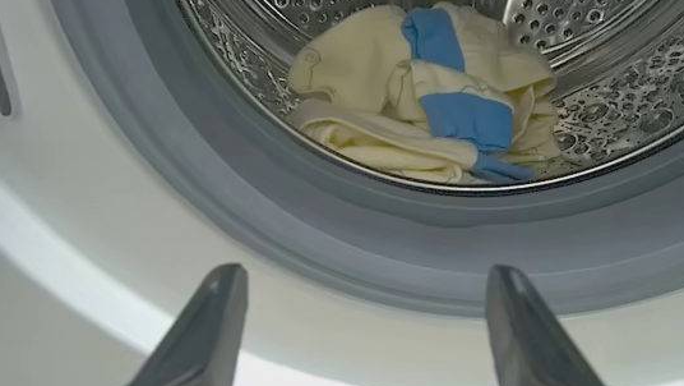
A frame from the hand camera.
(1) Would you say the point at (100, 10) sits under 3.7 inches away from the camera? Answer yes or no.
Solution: no
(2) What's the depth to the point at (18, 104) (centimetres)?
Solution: The depth is 24.3 centimetres.
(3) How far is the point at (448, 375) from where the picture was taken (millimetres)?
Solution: Roughly 332 millimetres.
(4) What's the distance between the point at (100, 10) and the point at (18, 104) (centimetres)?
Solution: I get 5.7 centimetres.
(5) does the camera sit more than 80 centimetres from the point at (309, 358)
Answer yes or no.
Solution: no
